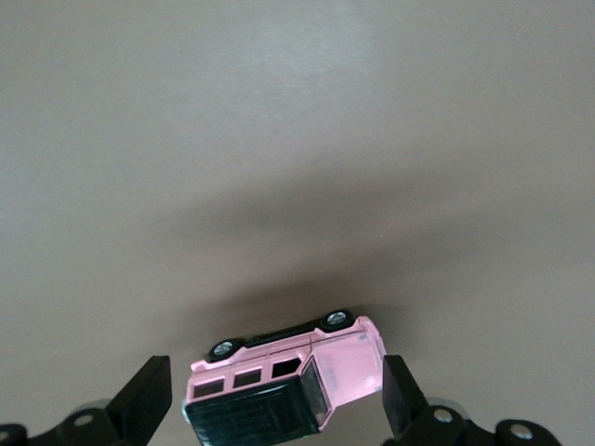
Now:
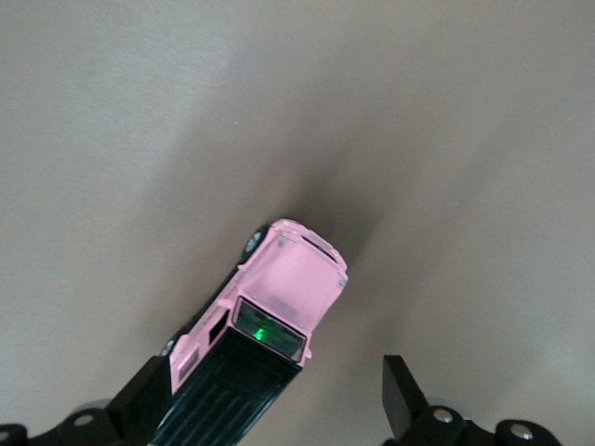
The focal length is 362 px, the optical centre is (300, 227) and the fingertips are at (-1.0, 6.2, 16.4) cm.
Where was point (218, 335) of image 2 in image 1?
[285, 376]
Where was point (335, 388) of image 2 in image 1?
out of view
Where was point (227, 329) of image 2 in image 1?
[294, 376]
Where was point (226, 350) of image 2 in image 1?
[285, 390]
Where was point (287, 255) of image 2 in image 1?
[359, 348]
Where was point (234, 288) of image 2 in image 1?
[309, 344]
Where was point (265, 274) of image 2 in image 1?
[337, 352]
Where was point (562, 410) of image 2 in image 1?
out of view
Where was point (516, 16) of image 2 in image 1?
out of view
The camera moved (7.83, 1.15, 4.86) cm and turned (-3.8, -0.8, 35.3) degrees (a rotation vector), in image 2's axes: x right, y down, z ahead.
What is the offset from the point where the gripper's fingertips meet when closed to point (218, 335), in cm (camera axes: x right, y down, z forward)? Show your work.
In image 1: (285, 376)
Lens distortion: small
With the camera's turn undone = (285, 376) rotated by (3.8, 0.8, -35.3) degrees = (370, 331)
Disparity in x = 370 − 218 = 152 px
Pixels from centre = 370 − 300 = 70 px
Depth = (focal length × move right − pixels from centre × move ahead) / disparity = (362 × 7.83 − 70 × 4.86) / 152 = (2834.46 − 340.2) / 152 = 2494.26 / 152 = 16.4 cm
Right of the camera = (x − centre x) × depth / focal length = (218 − 300) × 16.4 / 362 = -3.7 cm
Down from the camera = (y − centre y) × depth / focal length = (335 − 227) × 16.4 / 362 = 4.9 cm
Offset = (right, down, depth) − fingertips = (-3.7, 4.9, 16.4) − (-1.0, 6.2, 16.4) = (-2.7, -1.3, 0.0) cm
If I closed now, would that point be between the fingertips? maybe
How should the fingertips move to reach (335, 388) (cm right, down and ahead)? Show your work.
In image 1: out of view, so can't triangulate
Depth by eye ≈ 23.7 cm
Right of the camera ≈ 2.3 cm
Down from the camera ≈ 10.7 cm
Offset = (right, down, depth) − fingertips = (2.3, 10.7, 23.7) − (-1.0, 6.2, 16.4) = (3.3, 4.5, 7.3) cm
If I closed now, would that point be between the fingertips? no
